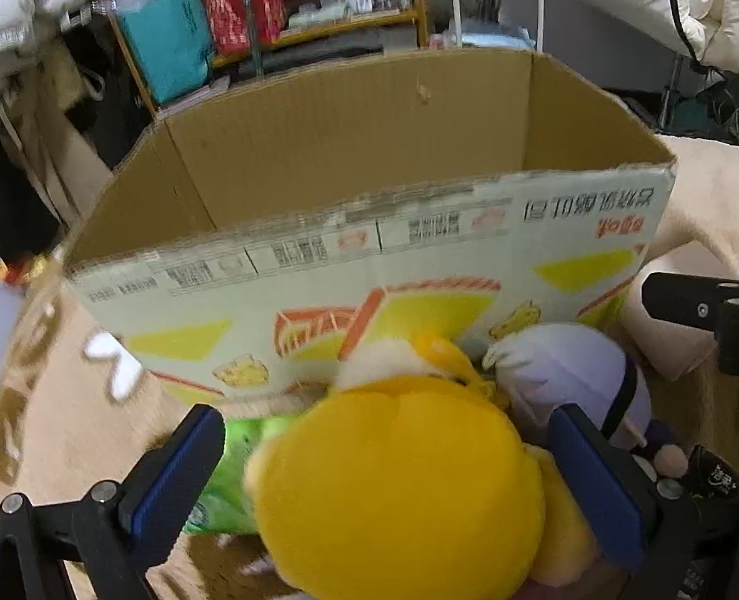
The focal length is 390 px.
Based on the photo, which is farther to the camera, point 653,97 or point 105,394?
point 653,97

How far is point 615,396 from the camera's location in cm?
10.3

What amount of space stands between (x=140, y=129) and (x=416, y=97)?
963 mm

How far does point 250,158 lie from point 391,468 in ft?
0.705

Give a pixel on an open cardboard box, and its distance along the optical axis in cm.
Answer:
[367,258], 12.2 cm

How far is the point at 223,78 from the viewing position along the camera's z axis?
75.3cm

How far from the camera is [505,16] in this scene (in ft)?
2.475

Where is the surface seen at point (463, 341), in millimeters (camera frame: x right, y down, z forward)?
(42, 19, 170)

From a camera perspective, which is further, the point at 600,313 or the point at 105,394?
the point at 105,394

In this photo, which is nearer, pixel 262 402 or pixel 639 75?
pixel 262 402

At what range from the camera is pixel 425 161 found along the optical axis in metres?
0.250

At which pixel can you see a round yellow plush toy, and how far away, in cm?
(398,507), 8.2 cm

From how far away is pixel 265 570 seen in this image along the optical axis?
14.4 centimetres

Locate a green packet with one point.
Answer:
[229,470]

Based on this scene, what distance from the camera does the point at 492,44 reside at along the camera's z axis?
2.112 feet

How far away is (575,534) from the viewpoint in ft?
0.246

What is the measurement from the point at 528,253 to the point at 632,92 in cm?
148.0

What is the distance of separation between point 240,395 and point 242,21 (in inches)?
32.02

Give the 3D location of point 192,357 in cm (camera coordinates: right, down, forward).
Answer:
(-7.9, 2.6, 15.8)

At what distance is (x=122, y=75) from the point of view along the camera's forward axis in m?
0.736
